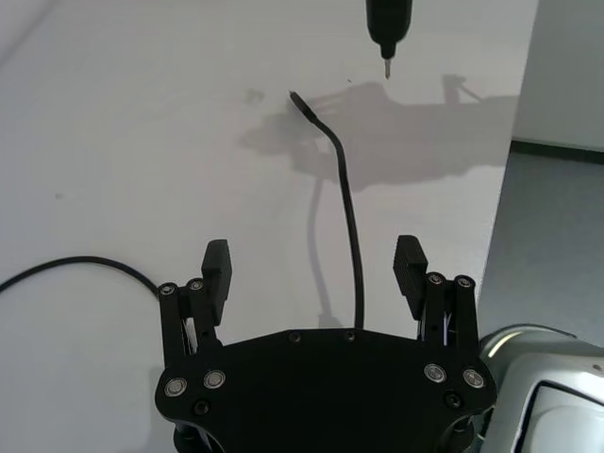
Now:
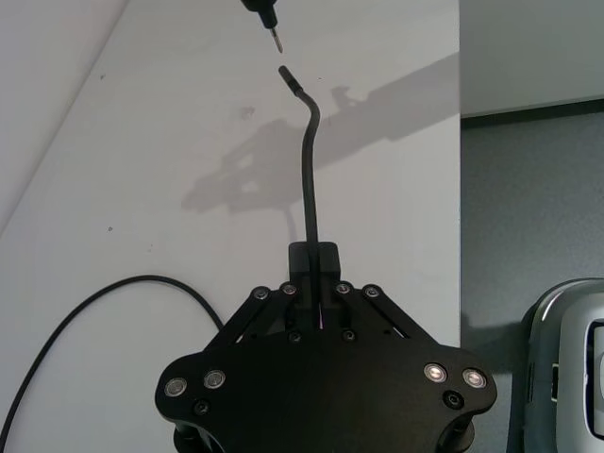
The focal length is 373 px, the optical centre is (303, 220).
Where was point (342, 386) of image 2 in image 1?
on the gripper
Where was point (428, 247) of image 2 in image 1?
hidden
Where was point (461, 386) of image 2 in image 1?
on the gripper
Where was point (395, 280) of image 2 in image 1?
hidden
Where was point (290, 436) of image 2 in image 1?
on the gripper
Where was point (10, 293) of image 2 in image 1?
out of view
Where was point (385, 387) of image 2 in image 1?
on the gripper
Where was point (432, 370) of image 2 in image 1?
on the gripper
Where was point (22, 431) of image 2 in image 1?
out of view
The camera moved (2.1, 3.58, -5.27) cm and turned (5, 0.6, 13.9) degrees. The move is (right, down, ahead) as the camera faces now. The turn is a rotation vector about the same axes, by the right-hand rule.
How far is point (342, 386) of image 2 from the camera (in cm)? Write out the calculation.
Same point in image 1: it moves with the camera, so can't triangulate
Depth by eye ≈ 9.4 cm
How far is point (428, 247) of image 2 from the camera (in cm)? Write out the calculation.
Same point in image 1: hidden, so can't triangulate
Depth by eye ≈ 26.5 cm
